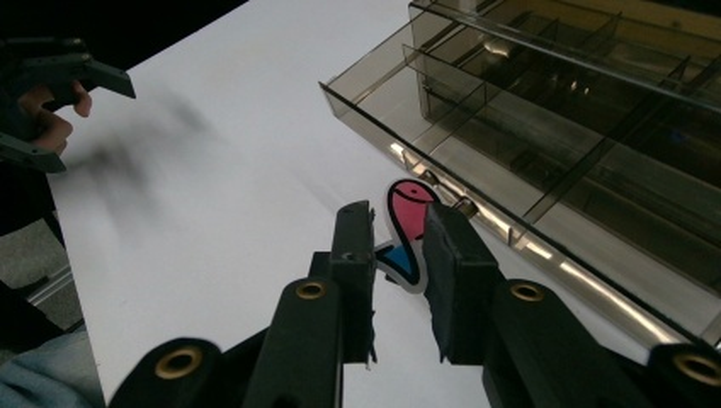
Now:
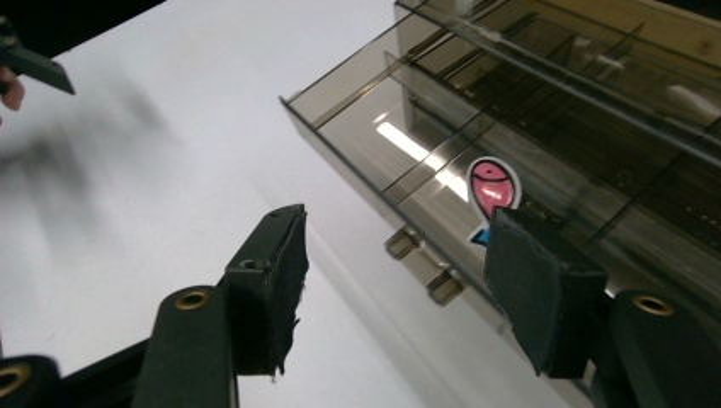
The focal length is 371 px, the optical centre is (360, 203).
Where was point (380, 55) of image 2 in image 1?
[399, 47]
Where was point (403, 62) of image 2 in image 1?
[419, 53]
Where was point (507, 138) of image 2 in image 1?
[509, 107]
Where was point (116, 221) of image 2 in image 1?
[172, 208]
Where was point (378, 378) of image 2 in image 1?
[409, 315]
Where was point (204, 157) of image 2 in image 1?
[246, 151]
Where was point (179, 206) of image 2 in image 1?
[226, 192]
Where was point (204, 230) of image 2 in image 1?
[250, 209]
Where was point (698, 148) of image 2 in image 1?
[654, 87]
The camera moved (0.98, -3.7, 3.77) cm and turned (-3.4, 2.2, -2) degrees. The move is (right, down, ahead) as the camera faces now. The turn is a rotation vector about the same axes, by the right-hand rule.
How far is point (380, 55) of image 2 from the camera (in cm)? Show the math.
In image 1: (399, 47)
Lens distortion: small
Without the rotation = (399, 47) rotated by (3.4, -2.2, 2) degrees = (391, 22)
Shift in y = 22 - 55 = -33 px
Pixels from centre = 22 - 203 = -181 px
Depth = (focal length * move down - pixels from centre * move ahead) / shift = (371 * (-3.7) - (-181) * 3.77) / (-33) = (-1372.7 - (-682.37)) / (-33) = -690.33 / (-33) = 20.9 cm
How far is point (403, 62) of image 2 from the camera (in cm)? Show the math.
In image 1: (419, 53)
Lens distortion: small
Without the rotation = (419, 53) rotated by (3.4, -2.2, 2) degrees = (412, 30)
Shift in y = 30 - 62 = -32 px
Pixels from centre = 30 - 203 = -173 px
Depth = (focal length * move down - pixels from centre * move ahead) / shift = (371 * (-3.7) - (-173) * 3.77) / (-32) = (-1372.7 - (-652.21)) / (-32) = -720.49 / (-32) = 22.5 cm
